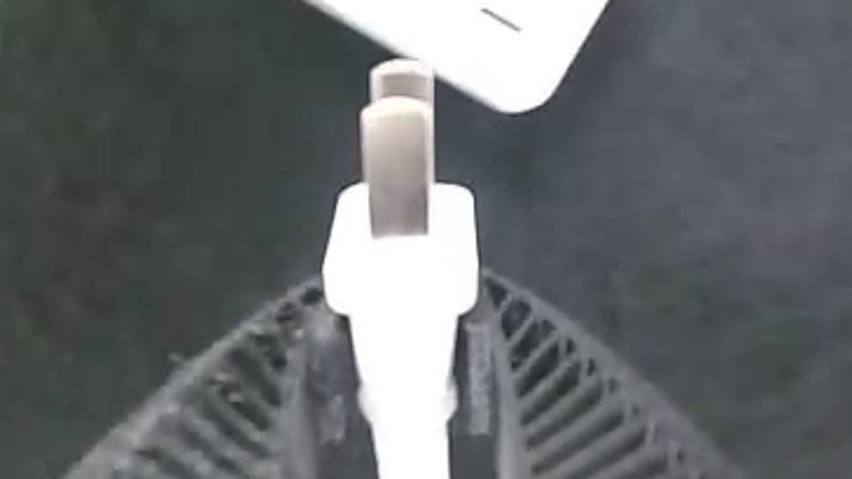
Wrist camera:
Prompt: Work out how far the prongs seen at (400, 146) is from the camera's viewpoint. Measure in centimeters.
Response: 10.9

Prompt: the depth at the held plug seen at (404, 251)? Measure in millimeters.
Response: 114

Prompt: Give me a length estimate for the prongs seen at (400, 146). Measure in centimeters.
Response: 1.9

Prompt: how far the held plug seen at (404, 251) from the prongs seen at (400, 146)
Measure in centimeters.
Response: 1.2

